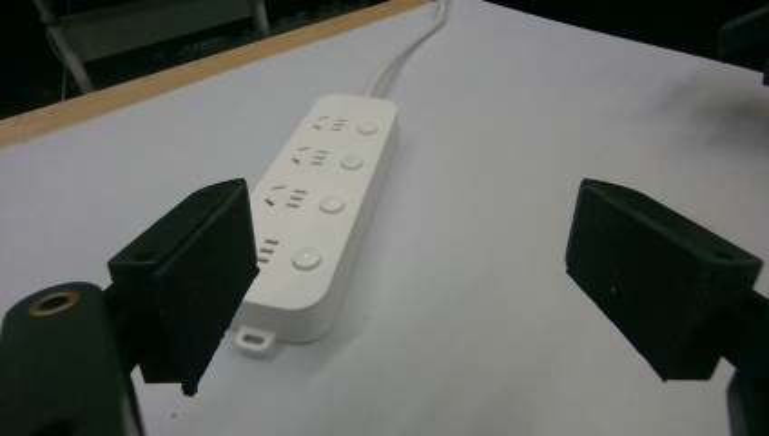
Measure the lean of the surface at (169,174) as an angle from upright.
~90 degrees

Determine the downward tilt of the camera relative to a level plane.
~44 degrees

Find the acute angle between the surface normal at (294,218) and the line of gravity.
~1 degree

